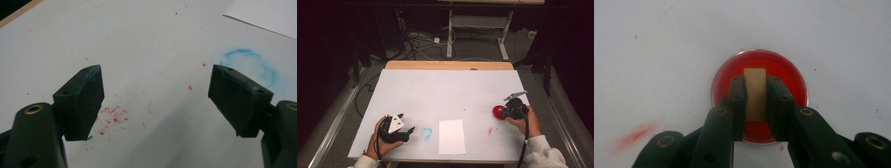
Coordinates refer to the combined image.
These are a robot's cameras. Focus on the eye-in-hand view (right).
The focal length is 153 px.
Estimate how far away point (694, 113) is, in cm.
13.0
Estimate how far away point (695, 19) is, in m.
0.151
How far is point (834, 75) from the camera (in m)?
0.146
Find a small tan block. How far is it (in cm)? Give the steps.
Location: (755, 91)
Endpoints: (754, 68), (754, 121)
Apparent size = 121 − 68 = 53 px
Actual size ≈ 3.5 cm
Depth = focal length × actual size ÷ apparent size = 153 × 3.5 ÷ 53 = 10.1 cm
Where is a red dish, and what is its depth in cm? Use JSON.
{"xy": [790, 80], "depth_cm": 12.8}
